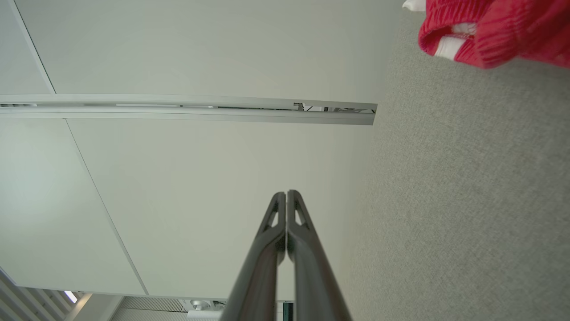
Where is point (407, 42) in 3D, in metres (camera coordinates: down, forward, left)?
(-0.163, 0.259, -0.148)

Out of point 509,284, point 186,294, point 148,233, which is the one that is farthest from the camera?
point 186,294

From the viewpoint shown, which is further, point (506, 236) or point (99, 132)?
point (99, 132)

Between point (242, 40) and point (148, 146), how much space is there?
0.45 meters

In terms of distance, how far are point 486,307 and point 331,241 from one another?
774 mm

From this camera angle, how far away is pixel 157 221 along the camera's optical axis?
859 mm

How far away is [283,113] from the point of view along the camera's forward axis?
2.221 ft

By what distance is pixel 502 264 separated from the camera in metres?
0.13

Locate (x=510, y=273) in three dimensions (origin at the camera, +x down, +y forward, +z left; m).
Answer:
(0.058, 0.125, -0.136)

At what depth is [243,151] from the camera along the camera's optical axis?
0.73 metres

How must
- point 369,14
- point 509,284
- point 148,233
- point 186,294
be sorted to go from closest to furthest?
point 509,284
point 369,14
point 148,233
point 186,294

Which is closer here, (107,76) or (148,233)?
(107,76)

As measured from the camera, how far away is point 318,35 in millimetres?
576

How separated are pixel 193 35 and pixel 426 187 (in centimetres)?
65.9

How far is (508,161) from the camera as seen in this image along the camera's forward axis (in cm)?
13.0

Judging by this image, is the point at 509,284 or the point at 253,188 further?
the point at 253,188

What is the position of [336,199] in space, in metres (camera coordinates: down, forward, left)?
(0.080, 0.802, -0.191)

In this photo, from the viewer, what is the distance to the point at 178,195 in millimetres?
804

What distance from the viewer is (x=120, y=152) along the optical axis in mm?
725

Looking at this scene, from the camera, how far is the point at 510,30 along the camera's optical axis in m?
0.08

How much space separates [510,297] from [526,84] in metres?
0.13

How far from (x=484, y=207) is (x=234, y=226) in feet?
2.68

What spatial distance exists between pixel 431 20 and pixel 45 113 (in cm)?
100.0
